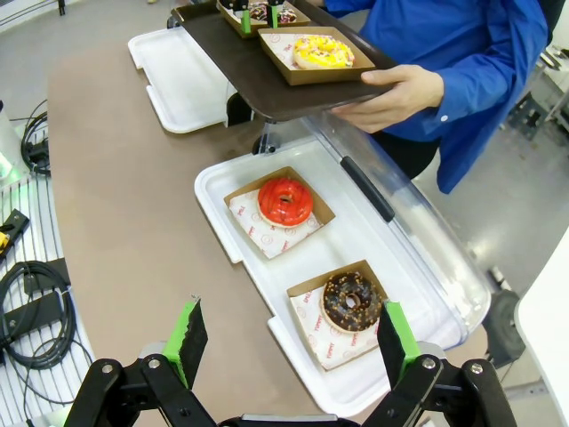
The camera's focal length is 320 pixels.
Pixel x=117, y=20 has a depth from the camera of 220.6 cm.
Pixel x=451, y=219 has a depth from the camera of 184.1 cm.
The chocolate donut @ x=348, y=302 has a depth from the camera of 46.0 cm.
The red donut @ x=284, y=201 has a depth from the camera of 52.6 cm.
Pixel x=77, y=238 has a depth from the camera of 46.7 cm.
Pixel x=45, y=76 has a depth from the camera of 173.1 cm.
